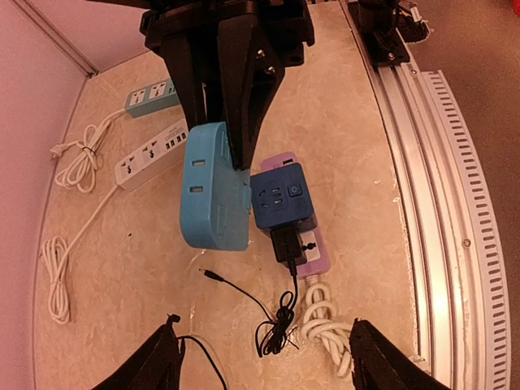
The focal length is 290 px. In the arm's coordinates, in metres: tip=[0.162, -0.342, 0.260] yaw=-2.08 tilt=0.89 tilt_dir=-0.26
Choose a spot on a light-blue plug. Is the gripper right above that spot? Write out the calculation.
Light-blue plug: at (215, 202)
Where the gripper would land: (322, 316)
Offset right in the picture ≈ -0.024 m
Offset up in the picture ≈ 0.057 m
Picture right, in the arm's axes = (cos(yaw), sin(yaw)) = (cos(-2.08), sin(-2.08)) = (-0.487, -0.873)
Picture up, in the arm's axes = (-sin(yaw), cos(yaw)) = (0.873, -0.487)
Move = offset right × picture right + offset up × picture up = -0.024 × (-0.487, -0.873) + 0.057 × (0.873, -0.487) = (0.061, -0.007) m
Target = tip + move = (0.162, -0.342) + (0.061, -0.007) = (0.223, -0.349) m
Distance to move = √(0.061² + (-0.007)²) = 0.061 m
Lined up (within 0.02 m)? 0.061 ≥ 0.02, so no
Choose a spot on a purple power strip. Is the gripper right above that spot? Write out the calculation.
Purple power strip: at (318, 264)
Where the gripper would land: (322, 316)
Offset right in the picture ≈ -0.001 m
Offset up in the picture ≈ 0.059 m
Picture right, in the arm's axes = (cos(yaw), sin(yaw)) = (cos(-2.08), sin(-2.08)) = (-0.487, -0.873)
Picture up, in the arm's axes = (-sin(yaw), cos(yaw)) = (0.873, -0.487)
Move = offset right × picture right + offset up × picture up = -0.001 × (-0.487, -0.873) + 0.059 × (0.873, -0.487) = (0.052, -0.028) m
Target = tip + move = (0.162, -0.342) + (0.052, -0.028) = (0.214, -0.370) m
Distance to move = √(0.052² + (-0.028)²) = 0.059 m
Lined up (within 0.02 m)? 0.059 ≥ 0.02, so no
